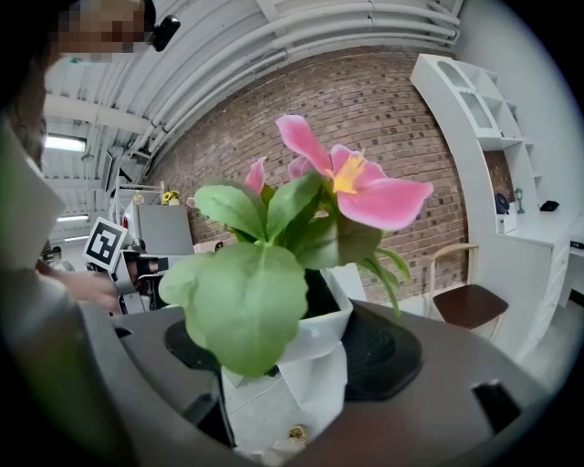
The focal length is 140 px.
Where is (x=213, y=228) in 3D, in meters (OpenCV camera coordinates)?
(-0.750, -0.023, 1.186)

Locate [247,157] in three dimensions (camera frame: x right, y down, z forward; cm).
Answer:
(-37.0, -60.2, 101.8)

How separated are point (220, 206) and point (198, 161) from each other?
5.425ft

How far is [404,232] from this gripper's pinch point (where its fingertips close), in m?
0.949

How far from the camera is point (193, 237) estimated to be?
1.288 metres

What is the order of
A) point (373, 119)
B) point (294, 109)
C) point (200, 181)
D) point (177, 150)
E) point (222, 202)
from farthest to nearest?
1. point (177, 150)
2. point (200, 181)
3. point (294, 109)
4. point (373, 119)
5. point (222, 202)

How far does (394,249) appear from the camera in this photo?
0.758 m

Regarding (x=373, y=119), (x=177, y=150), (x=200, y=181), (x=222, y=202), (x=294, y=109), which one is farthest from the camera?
(x=177, y=150)

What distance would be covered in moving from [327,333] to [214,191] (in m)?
0.100

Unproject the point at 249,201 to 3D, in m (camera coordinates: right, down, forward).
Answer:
(-0.024, -0.016, 0.072)

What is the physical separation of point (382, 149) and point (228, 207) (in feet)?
3.399

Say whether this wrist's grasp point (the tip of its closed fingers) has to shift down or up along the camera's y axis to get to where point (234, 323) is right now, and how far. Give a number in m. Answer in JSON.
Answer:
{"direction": "up", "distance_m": 0.018}

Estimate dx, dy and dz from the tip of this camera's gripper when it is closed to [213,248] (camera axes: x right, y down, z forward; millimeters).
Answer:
(-660, 95, 944)

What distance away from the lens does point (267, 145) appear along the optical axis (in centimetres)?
95.7

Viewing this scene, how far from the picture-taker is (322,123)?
0.820 m

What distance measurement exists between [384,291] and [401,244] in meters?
0.326

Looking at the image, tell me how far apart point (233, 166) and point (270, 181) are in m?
0.411

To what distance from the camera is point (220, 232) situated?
1.160 metres

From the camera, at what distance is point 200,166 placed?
1.199 meters

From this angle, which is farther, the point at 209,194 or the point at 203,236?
the point at 203,236

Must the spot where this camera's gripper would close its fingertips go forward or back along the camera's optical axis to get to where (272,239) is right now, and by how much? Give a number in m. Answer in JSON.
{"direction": "back", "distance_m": 0.035}

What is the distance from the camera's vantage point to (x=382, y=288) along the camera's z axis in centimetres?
78.0

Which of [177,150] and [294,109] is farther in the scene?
[177,150]

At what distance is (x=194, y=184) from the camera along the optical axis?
1.238 meters

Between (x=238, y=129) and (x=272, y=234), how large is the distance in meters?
1.413

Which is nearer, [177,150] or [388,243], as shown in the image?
[388,243]

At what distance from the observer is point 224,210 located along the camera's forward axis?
7.0cm
